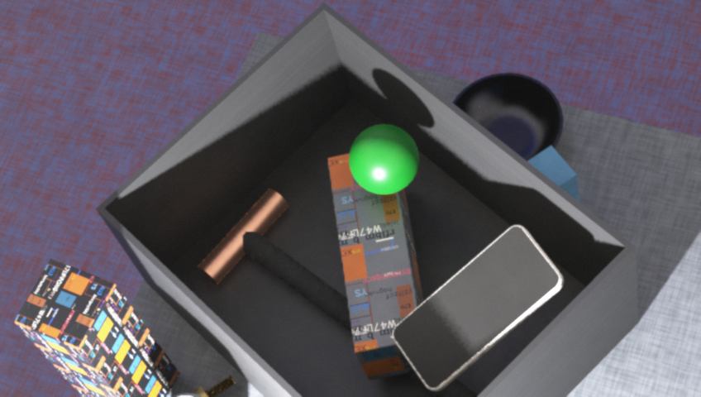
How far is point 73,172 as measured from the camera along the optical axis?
2545 mm

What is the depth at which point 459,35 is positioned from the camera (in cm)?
253.8

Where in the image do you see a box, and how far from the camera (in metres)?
(375,268), 1.498 metres

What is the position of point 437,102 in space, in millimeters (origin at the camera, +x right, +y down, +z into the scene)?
(82, -89, 1490)

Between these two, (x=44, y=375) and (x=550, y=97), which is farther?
(x=44, y=375)

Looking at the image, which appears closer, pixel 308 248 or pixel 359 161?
pixel 359 161

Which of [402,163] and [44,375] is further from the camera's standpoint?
[44,375]

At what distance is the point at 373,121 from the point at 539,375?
0.389m

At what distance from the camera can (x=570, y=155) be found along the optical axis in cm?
162.3

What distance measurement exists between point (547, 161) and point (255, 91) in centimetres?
29.3

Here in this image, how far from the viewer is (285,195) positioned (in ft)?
5.432

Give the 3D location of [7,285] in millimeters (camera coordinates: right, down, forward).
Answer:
(-532, 135, 2470)

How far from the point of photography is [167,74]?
102.42 inches

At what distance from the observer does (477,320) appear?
141.8cm

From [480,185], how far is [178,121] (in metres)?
1.068

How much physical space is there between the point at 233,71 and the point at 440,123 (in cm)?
109.6

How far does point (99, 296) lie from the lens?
1393 millimetres

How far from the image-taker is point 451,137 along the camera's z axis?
1534mm
